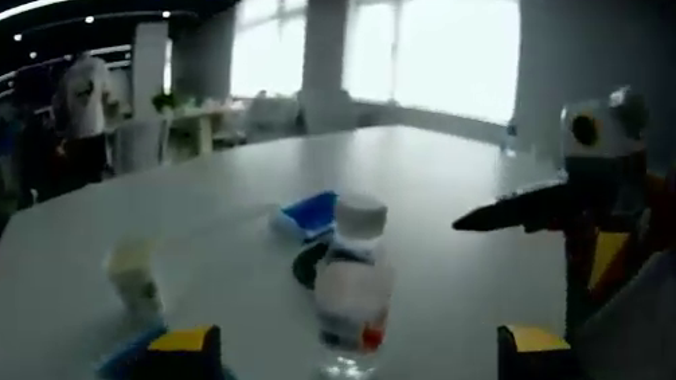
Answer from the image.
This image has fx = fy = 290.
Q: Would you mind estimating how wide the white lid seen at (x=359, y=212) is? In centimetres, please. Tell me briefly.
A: The width across the white lid seen at (x=359, y=212) works out to 3.1 centimetres.
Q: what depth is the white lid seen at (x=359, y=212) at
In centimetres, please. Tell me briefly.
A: In this image, the depth of the white lid seen at (x=359, y=212) is roughly 16.6 centimetres.
